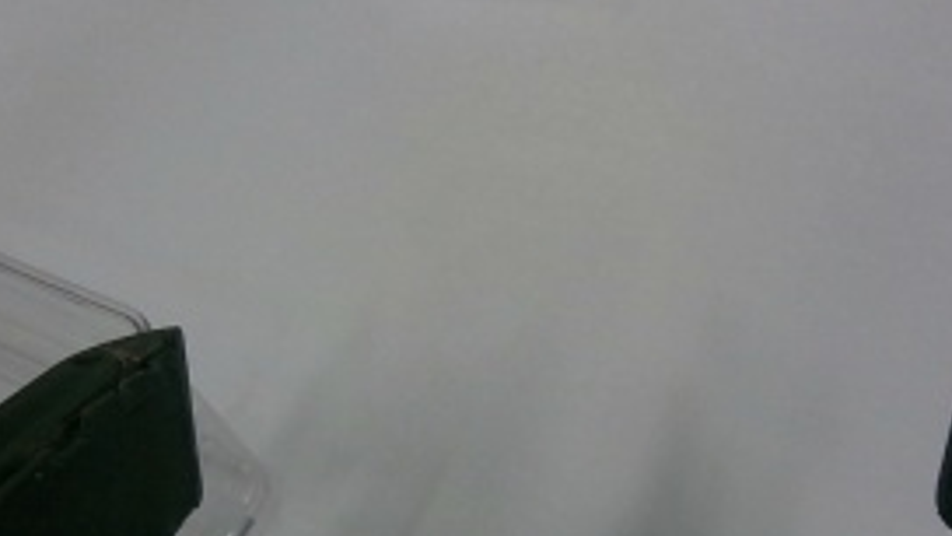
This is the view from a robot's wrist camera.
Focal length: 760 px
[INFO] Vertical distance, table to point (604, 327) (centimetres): 0
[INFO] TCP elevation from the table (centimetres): 9
